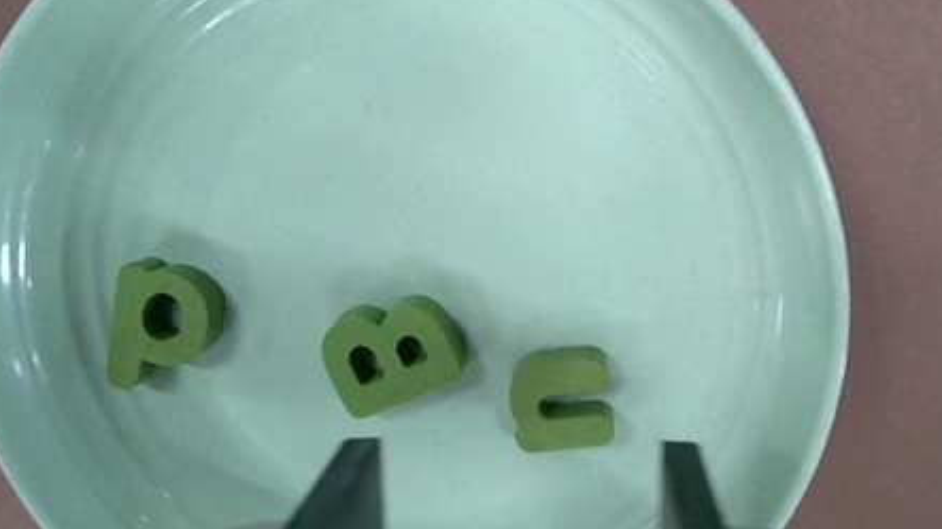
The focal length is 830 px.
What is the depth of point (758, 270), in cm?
18.8
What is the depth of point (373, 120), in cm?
19.2
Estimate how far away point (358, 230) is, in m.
0.197
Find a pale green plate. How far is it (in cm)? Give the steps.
Position in the image: (522, 1)
Opposite edges: (8, 34), (795, 503)
Apparent size = sqrt((795 - 8)^2 + (503 - 34)^2) = 916 px
Real size: about 19.3 cm
Depth = focal length * real size / apparent size = 830 * 19.3 / 916 = 17.5 cm
